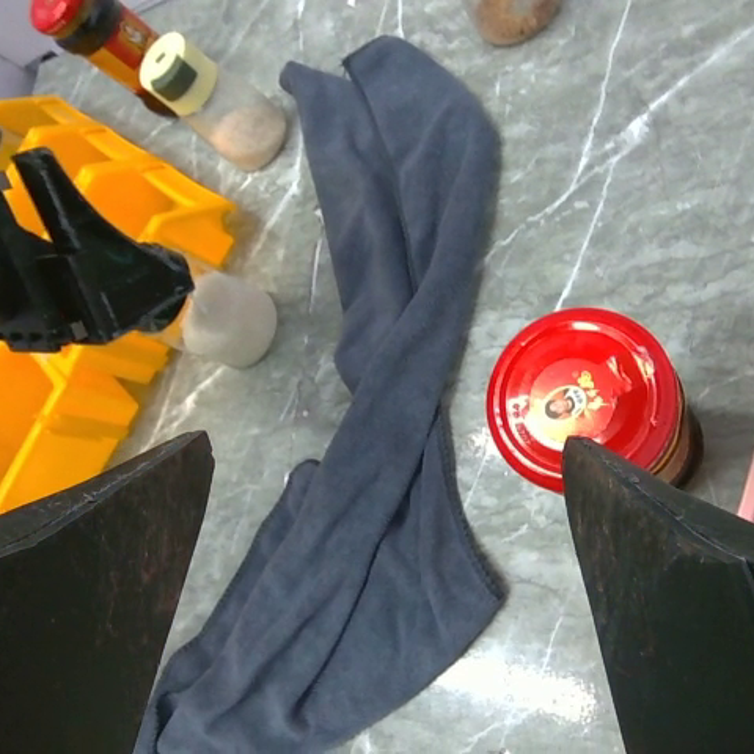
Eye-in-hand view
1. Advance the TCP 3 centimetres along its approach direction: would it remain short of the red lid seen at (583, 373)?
yep
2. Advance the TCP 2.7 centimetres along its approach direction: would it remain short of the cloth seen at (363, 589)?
yep
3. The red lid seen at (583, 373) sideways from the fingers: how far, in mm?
66 millimetres right, approximately.
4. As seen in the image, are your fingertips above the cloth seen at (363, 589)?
Yep.
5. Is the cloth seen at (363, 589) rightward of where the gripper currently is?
nope
